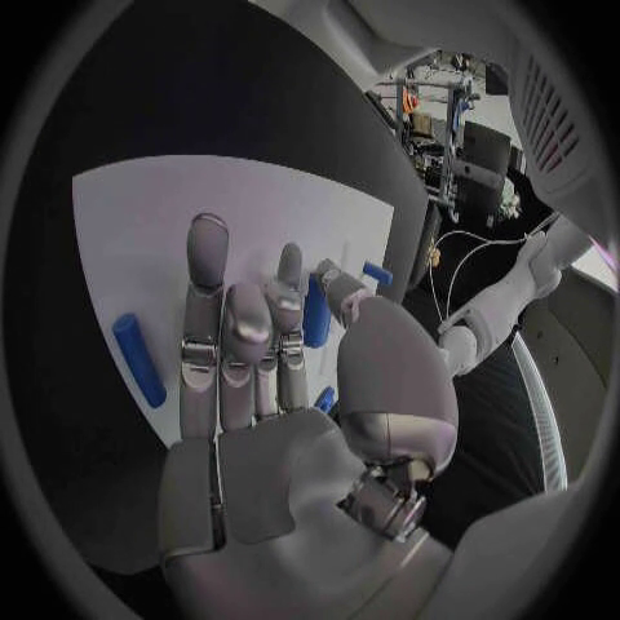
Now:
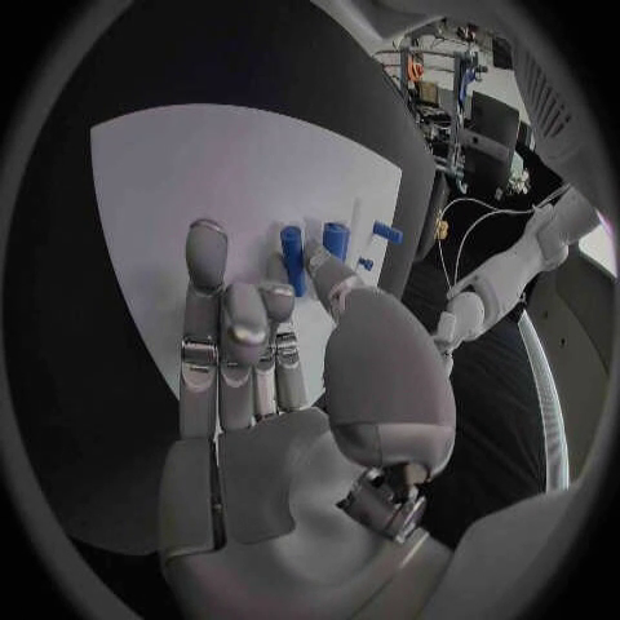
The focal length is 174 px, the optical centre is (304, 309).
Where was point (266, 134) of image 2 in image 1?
[255, 182]
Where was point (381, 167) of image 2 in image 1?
[372, 207]
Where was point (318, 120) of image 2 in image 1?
[309, 165]
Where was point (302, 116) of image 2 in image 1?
[293, 161]
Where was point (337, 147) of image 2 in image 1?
[328, 191]
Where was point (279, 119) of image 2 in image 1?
[269, 165]
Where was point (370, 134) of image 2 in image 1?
[361, 175]
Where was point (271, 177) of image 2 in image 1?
[259, 225]
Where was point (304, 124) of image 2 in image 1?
[294, 169]
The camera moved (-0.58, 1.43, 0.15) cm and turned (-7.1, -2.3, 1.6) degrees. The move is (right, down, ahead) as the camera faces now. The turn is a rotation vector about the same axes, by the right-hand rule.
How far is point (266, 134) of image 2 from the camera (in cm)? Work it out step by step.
Same point in image 1: (255, 182)
Lens distortion: too large to triangulate
Estimated depth ≈ 9.3 cm
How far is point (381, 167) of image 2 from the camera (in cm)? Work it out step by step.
Same point in image 1: (372, 207)
Lens distortion: too large to triangulate
Estimated depth ≈ 20.0 cm
